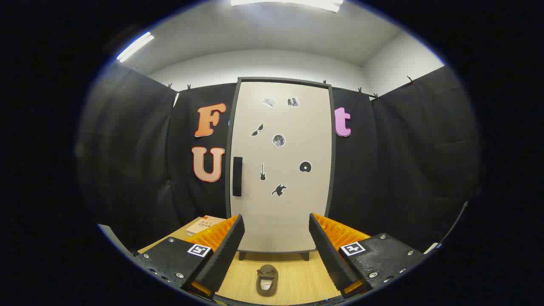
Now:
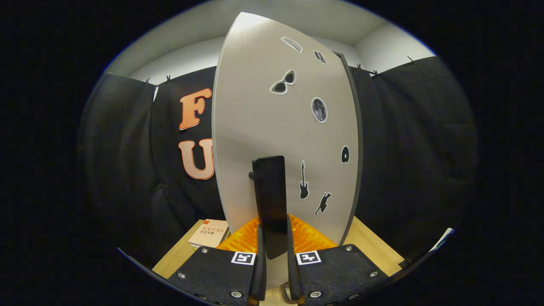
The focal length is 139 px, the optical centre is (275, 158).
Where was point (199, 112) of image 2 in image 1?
[214, 124]
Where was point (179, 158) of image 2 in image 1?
[190, 161]
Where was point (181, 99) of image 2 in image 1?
[199, 109]
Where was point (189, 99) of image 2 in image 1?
[206, 110]
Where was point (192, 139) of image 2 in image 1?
[204, 146]
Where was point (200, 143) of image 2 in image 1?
[211, 150]
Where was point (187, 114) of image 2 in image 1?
[202, 124]
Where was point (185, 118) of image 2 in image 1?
[201, 127]
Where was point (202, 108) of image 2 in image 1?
[216, 121]
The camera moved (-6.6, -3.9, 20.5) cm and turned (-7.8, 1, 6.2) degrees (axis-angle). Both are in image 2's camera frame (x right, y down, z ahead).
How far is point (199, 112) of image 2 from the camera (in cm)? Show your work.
Same point in image 1: (214, 124)
Lens distortion: too large to triangulate
Depth by eye ≈ 75.1 cm
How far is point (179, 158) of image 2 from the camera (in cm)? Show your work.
Same point in image 1: (190, 161)
Lens distortion: too large to triangulate
Depth by eye ≈ 77.4 cm
